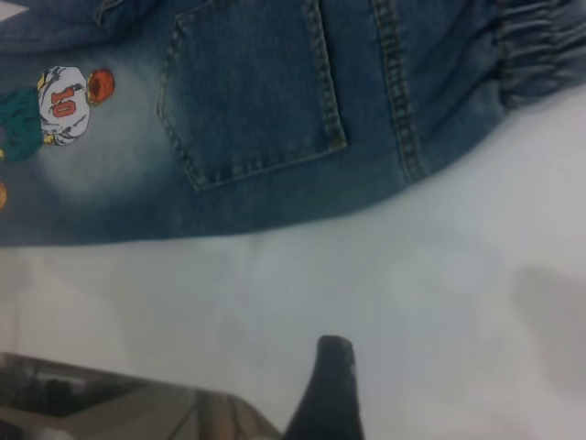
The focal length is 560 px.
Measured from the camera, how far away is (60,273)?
1.405 ft

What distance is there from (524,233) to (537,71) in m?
0.075

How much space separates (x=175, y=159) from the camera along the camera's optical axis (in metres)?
0.370

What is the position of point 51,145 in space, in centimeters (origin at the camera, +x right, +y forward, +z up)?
(-18.0, 42.7, 6.1)

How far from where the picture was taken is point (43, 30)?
42.3cm

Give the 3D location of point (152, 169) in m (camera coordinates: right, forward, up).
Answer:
(-0.092, 0.380, 0.038)

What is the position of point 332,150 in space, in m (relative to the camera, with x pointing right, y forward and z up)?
(0.025, 0.310, 0.041)

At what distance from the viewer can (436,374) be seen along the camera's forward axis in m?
0.291

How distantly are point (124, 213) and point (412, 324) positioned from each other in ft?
0.706

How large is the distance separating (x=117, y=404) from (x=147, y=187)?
0.154 meters

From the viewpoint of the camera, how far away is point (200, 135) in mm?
358

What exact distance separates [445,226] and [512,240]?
3.2 centimetres

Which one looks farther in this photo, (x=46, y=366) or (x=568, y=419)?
(x=46, y=366)

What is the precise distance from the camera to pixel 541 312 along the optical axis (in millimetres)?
266

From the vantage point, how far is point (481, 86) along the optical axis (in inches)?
10.34

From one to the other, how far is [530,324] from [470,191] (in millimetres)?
70

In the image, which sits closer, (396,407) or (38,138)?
(396,407)

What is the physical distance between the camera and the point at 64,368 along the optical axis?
42.9cm

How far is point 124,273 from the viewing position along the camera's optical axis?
397 mm

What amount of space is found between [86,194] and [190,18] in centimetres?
14.9
